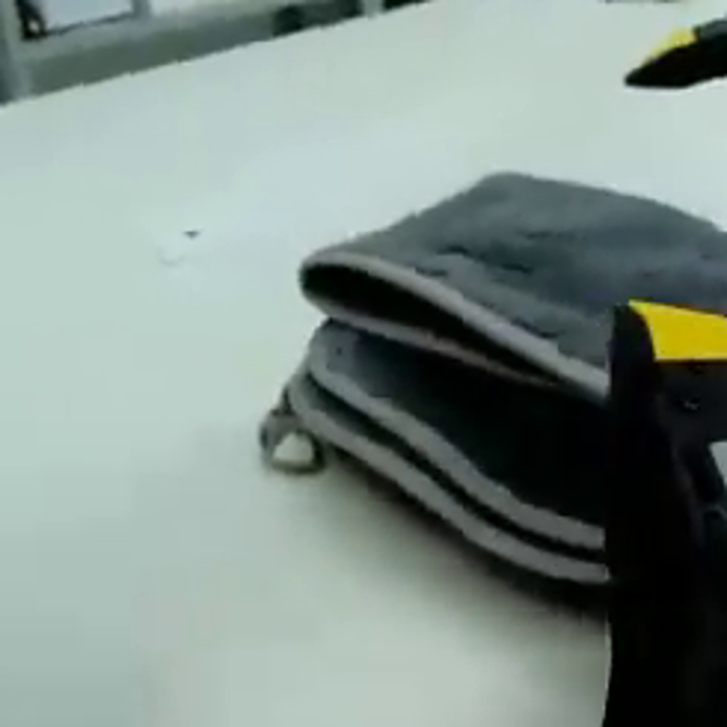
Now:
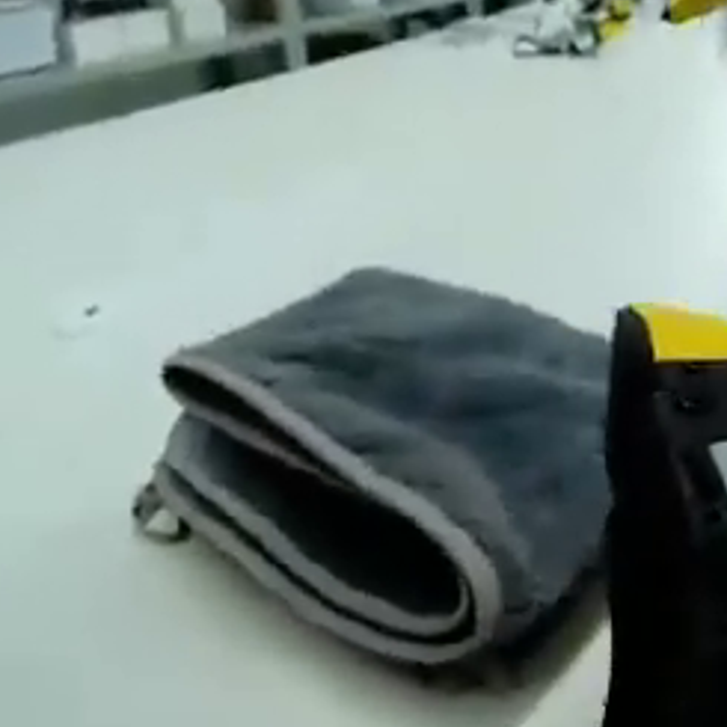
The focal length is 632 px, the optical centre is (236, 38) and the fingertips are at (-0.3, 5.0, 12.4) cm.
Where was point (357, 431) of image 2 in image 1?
[538, 318]
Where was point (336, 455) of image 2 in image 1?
[523, 341]
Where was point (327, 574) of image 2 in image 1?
[505, 491]
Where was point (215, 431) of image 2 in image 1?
[365, 337]
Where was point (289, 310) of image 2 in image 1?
[431, 210]
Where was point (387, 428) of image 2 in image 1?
[565, 316]
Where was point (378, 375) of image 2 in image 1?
[541, 270]
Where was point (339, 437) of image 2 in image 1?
[523, 323]
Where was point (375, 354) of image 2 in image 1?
[539, 248]
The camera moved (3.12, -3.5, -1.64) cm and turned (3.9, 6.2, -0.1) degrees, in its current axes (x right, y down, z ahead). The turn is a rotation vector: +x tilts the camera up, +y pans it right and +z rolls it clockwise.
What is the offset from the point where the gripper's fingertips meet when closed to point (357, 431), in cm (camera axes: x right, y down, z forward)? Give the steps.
Match in image 1: (538, 318)
Lens distortion: too large to triangulate
Depth by eye ≈ 17.0 cm
Right of the camera ≈ 3.9 cm
Down from the camera ≈ 12.5 cm
Offset = (right, down, depth) − fingertips = (3.9, 12.5, 17.0) − (-0.3, 5.0, 12.4) = (4.2, 7.5, 4.6) cm
Between the fingers? no
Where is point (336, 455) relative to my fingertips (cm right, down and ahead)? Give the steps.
Match in image 1: (523, 341)
Lens distortion: too large to triangulate
Depth by eye ≈ 15.8 cm
Right of the camera ≈ 3.0 cm
Down from the camera ≈ 12.5 cm
Offset = (right, down, depth) − fingertips = (3.0, 12.5, 15.8) − (-0.3, 5.0, 12.4) = (3.3, 7.5, 3.4) cm
Between the fingers? no
